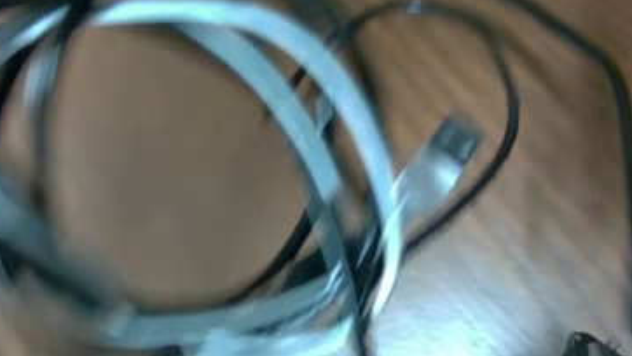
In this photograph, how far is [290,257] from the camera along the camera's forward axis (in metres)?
0.315

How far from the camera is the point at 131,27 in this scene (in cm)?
43.2

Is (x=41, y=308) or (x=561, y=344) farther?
(x=41, y=308)

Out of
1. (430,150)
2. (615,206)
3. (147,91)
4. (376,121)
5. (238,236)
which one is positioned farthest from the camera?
(147,91)

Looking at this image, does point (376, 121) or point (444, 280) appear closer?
point (444, 280)

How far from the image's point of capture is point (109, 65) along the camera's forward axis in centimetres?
44.6

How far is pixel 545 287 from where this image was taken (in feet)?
0.752

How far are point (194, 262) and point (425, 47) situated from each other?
0.640ft

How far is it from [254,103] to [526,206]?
0.577 feet

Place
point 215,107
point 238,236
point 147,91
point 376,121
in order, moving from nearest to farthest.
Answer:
point 376,121 < point 238,236 < point 215,107 < point 147,91

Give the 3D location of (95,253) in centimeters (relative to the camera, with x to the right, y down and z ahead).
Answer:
(-16.2, 5.7, 43.0)

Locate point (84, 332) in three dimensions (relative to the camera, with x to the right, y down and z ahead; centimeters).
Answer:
(-17.0, 11.5, 43.0)

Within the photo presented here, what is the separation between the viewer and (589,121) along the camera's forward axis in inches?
8.88

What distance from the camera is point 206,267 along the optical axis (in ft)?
1.167

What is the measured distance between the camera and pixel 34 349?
1.540 ft

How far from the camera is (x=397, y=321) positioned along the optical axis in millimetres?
270

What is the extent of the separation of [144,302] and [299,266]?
13.8 centimetres

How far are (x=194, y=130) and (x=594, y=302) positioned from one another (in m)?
0.261

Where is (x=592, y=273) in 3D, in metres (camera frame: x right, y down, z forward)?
(0.111, 0.038, 0.218)

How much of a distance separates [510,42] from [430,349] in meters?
0.145

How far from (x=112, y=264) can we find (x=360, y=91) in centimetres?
23.3

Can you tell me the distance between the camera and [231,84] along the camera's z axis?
360 millimetres
